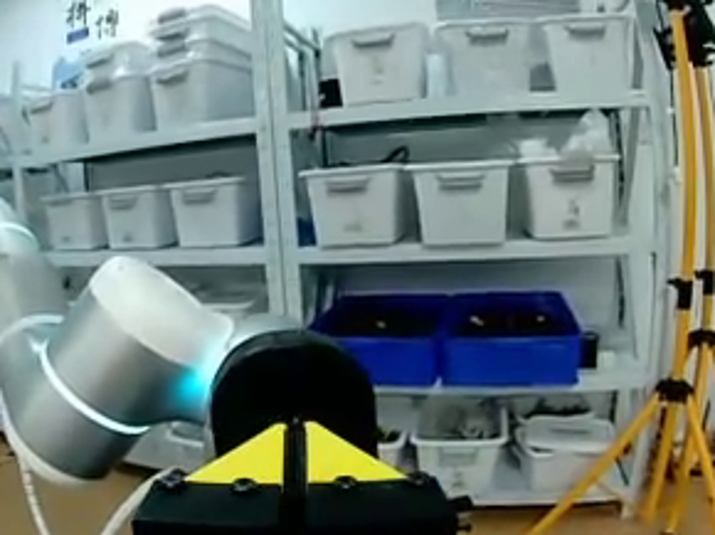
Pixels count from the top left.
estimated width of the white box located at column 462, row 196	25 centimetres
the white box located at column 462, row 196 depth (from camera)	136 centimetres
